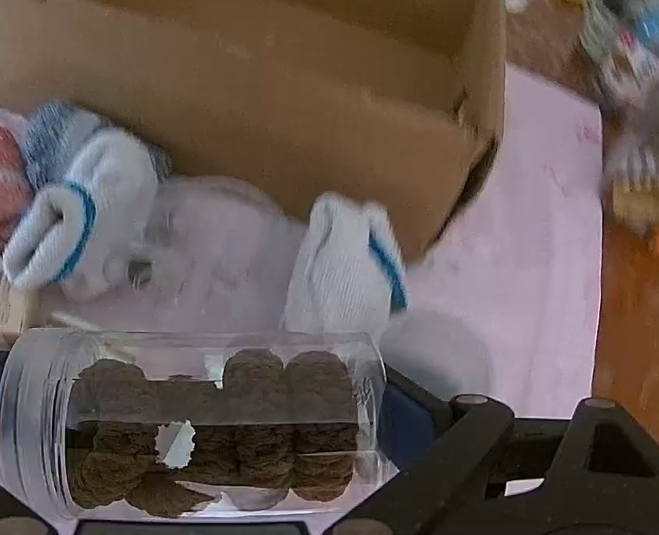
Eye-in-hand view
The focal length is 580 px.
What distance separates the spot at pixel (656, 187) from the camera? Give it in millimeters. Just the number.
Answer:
373
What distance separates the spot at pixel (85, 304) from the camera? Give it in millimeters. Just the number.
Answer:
272
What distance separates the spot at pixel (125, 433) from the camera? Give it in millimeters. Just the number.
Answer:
109
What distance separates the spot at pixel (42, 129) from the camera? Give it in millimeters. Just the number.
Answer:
268
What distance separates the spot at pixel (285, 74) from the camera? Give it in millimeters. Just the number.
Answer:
239
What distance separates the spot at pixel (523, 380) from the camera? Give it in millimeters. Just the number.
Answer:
308
